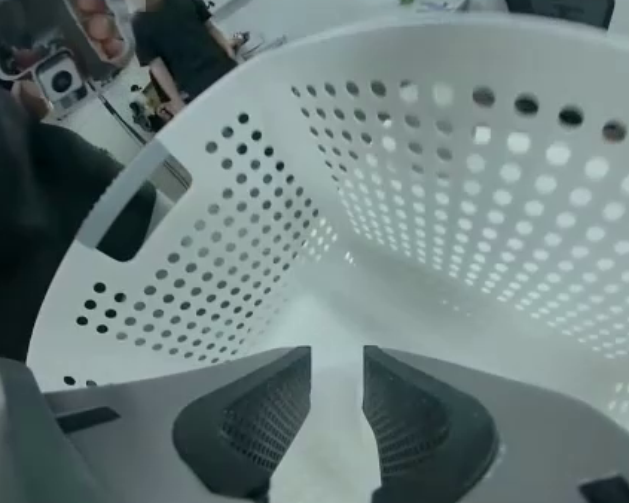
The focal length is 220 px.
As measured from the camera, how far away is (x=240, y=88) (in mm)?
137

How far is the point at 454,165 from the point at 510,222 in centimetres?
4.6

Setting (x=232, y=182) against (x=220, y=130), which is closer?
(x=220, y=130)

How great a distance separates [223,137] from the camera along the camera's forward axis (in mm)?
150

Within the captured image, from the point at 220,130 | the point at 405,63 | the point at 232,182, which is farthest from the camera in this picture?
the point at 232,182

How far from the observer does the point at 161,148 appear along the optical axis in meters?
0.128

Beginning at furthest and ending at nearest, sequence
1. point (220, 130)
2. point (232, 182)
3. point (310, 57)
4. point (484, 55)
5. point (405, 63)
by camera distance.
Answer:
point (232, 182), point (220, 130), point (310, 57), point (405, 63), point (484, 55)

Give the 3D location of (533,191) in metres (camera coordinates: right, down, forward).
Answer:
(0.099, -0.026, 0.075)

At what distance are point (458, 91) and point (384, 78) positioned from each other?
3.6 centimetres

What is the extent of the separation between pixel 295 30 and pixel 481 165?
3.099m

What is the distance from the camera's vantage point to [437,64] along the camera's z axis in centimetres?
6.2

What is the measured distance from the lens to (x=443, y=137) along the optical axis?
3.49 inches

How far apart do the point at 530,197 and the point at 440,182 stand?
0.048 metres

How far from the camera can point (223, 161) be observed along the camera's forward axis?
6.29 inches

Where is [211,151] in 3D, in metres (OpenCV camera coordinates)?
(-0.076, -0.072, 0.150)

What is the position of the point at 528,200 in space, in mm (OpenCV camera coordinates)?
(102, -23, 80)

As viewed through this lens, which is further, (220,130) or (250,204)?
(250,204)

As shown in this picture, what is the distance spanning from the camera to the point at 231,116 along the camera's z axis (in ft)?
0.475

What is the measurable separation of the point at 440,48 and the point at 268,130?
140 millimetres

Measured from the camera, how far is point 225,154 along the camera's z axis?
15.8 centimetres

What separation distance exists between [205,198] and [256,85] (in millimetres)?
93

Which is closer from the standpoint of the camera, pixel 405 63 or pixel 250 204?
pixel 405 63

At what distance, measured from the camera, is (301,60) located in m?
0.105
